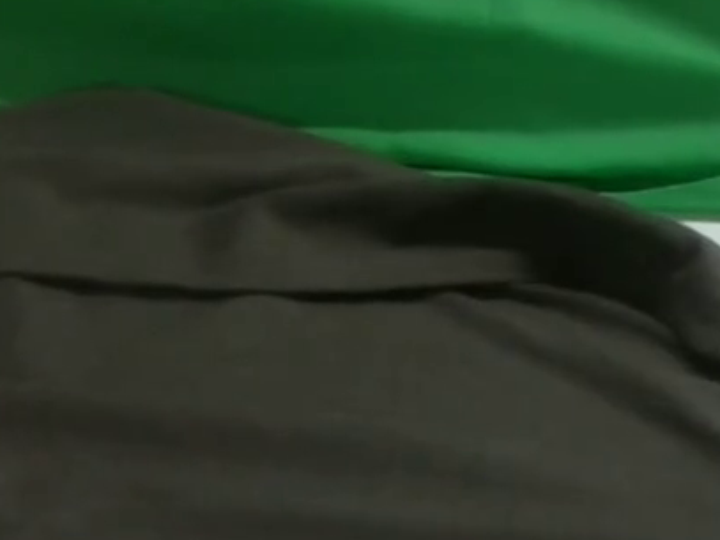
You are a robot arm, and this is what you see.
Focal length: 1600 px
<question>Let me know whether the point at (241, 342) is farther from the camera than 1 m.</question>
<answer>no</answer>
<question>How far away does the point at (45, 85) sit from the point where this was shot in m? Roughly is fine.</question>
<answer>0.71 m</answer>
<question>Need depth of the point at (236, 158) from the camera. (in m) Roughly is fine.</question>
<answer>0.66 m</answer>
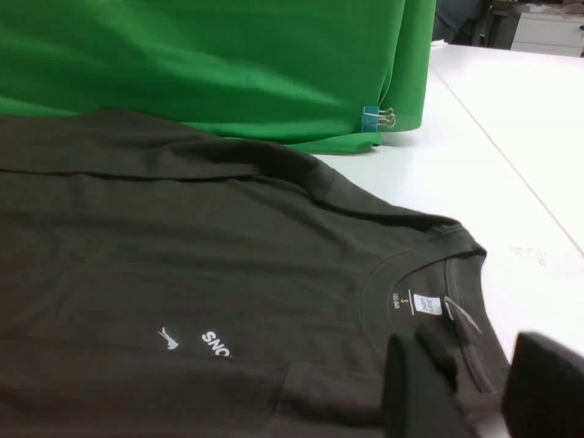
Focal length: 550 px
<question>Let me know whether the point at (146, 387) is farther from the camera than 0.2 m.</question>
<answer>yes</answer>
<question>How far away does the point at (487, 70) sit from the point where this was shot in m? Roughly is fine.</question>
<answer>1.06 m</answer>
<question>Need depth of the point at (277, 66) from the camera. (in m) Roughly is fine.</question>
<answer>0.65 m</answer>
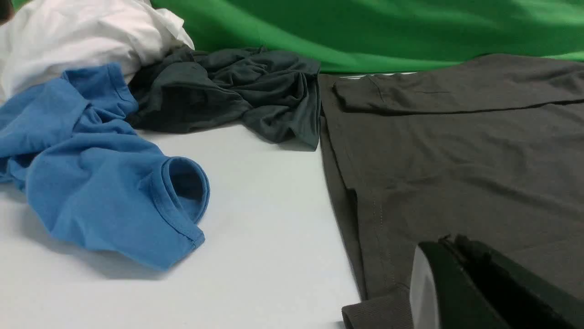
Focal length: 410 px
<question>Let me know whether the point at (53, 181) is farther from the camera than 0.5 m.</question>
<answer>no</answer>
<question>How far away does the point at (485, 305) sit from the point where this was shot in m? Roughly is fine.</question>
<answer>0.09 m</answer>
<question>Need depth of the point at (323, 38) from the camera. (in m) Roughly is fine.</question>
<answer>0.65 m</answer>
